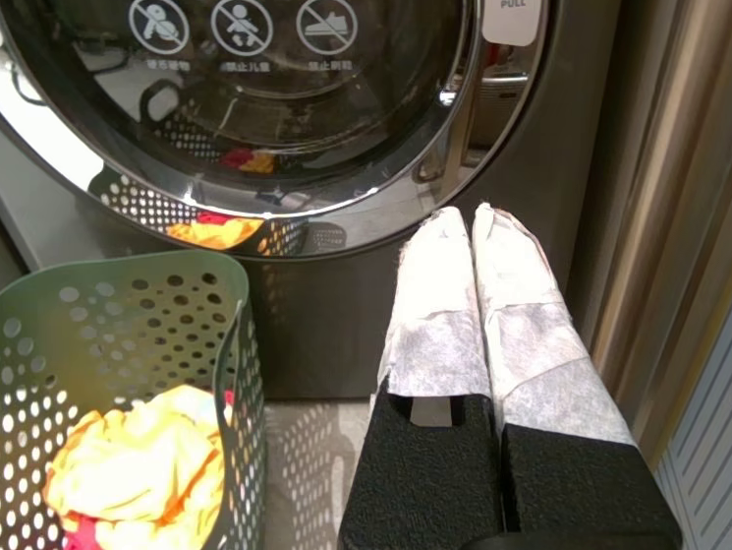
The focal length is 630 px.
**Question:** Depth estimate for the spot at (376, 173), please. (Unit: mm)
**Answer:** 620 mm.

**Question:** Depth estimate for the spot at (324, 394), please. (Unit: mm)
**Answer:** 873 mm.

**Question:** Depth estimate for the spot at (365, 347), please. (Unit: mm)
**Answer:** 805 mm.

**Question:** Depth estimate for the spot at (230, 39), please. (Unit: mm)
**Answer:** 541 mm.

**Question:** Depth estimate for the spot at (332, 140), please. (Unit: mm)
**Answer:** 603 mm.

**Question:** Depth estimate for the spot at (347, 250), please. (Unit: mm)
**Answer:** 681 mm.

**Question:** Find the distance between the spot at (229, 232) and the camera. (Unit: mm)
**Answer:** 680 mm.

